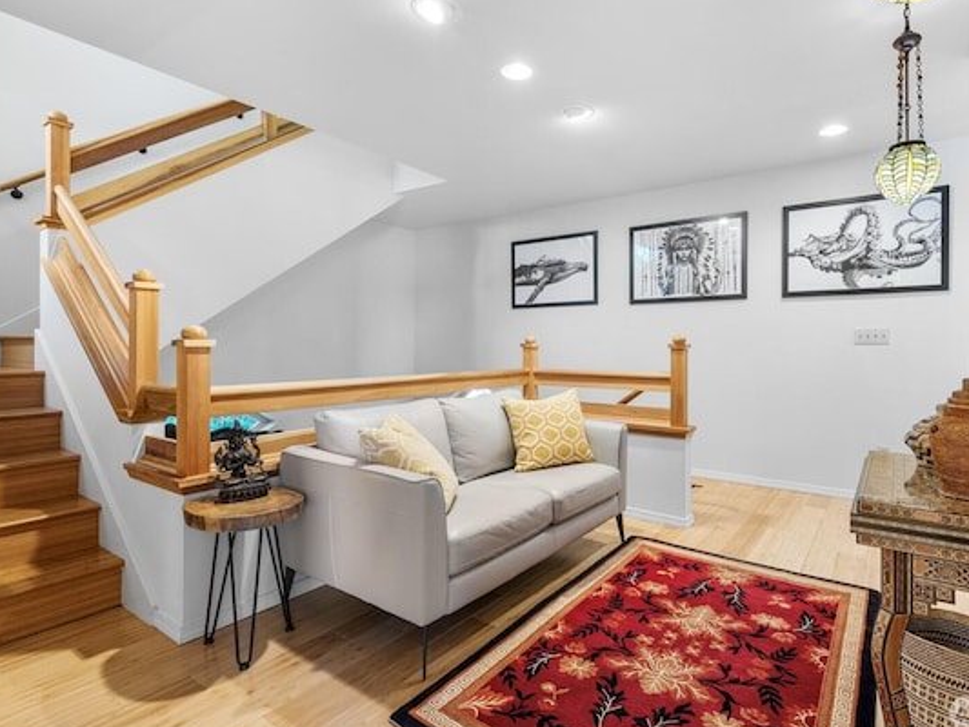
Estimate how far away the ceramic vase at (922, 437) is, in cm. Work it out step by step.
Opposite edges: (938, 405), (928, 471)
Actual span ≈ 19.2 cm
Span in pixels = √((938 - 928)² + (471 - 405)²) = 67 px
Focal length ≈ 540 px
Depth = focal length · actual span / span in pixels = 540 · 19.2 / 67 = 154.7 cm
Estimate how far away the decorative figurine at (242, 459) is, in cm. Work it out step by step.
Opposite edges: (236, 424), (236, 502)
Actual span ≈ 29.1 cm
Span in pixels = 502 - 424 = 78 px
Depth = focal length · actual span / span in pixels = 540 · 29.1 / 78 = 201.5 cm
